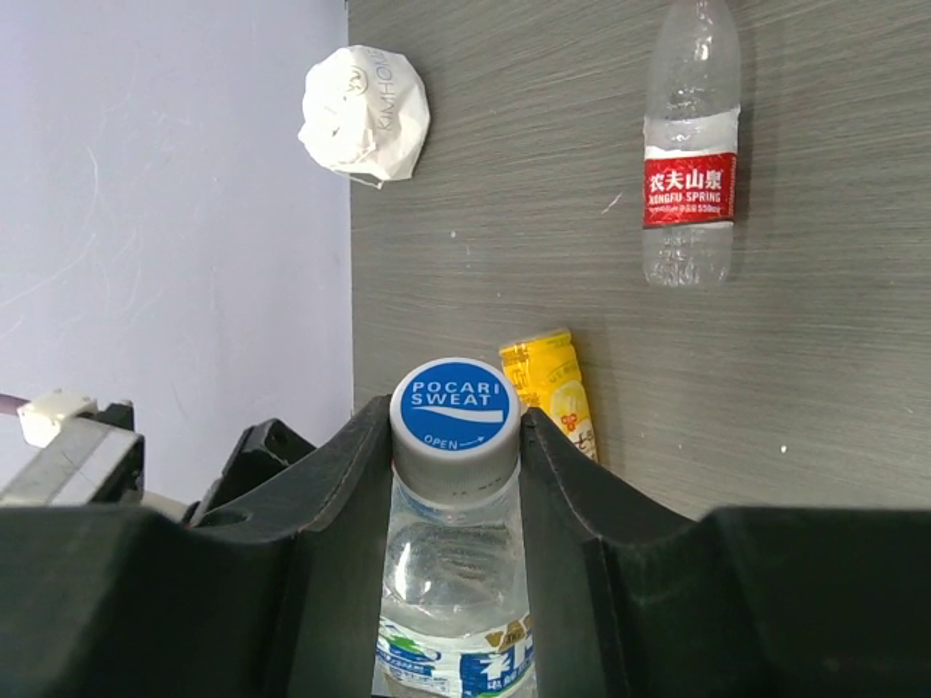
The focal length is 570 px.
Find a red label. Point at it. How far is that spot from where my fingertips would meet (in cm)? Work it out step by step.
Where the fingertips would meet: pixel (456, 417), depth ≈ 14.9 cm
Red label: pixel (687, 189), depth ≈ 38.6 cm
Ahead = object depth - fingertip depth = 38.6 - 14.9 = 23.7 cm
Right of the fingertips ≈ 15.2 cm
Down from the fingertips ≈ -12.6 cm
Total distance = sqrt(ahead^2 + right^2 + down^2) = sqrt(23.7^2 + 15.2^2 + (-12.6)^2) = 30.8 cm
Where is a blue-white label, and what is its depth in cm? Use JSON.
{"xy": [454, 403], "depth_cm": 13.5}
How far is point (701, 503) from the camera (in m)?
0.461
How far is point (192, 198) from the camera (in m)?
0.725
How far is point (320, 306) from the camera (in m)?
0.869
